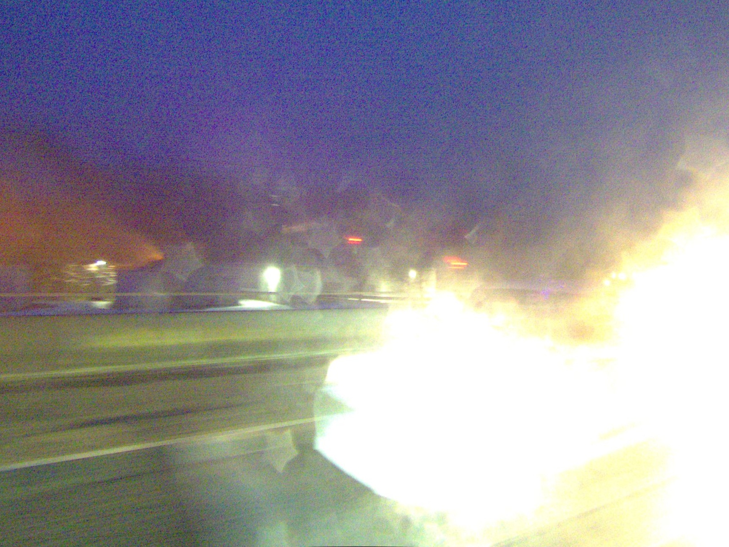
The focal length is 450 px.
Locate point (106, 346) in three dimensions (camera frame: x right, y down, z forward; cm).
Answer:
(-385, 105, 668)

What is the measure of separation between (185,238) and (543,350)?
43860 mm

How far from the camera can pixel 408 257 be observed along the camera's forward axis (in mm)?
47826

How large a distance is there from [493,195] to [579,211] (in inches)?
156

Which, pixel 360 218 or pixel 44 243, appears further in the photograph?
pixel 44 243

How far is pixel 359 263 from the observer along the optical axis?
16450 mm

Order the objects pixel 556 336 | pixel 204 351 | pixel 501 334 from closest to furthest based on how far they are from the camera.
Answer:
1. pixel 556 336
2. pixel 501 334
3. pixel 204 351

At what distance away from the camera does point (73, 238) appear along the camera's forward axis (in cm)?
4099

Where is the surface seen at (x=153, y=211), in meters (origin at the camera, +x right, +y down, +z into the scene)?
(-19.59, -5.54, 41.64)

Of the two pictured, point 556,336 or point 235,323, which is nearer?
point 556,336

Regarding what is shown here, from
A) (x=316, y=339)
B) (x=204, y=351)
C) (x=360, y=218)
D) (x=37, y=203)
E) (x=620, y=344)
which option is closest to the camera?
(x=620, y=344)

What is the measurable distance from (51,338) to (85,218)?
40.6 m

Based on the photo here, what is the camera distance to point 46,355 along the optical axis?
20.7ft

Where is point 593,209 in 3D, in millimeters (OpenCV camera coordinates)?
(8527, -2291, 16759)

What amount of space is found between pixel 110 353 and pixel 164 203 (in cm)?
3872

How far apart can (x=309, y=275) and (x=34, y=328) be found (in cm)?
3312

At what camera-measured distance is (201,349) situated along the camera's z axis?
24.0 ft

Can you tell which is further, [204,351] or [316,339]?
[316,339]

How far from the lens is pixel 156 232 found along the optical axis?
41.1 metres

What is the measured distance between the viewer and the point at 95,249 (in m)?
40.2

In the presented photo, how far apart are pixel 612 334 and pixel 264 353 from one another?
568 centimetres

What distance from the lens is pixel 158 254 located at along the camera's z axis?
4149 centimetres

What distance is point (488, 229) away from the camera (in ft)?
66.0
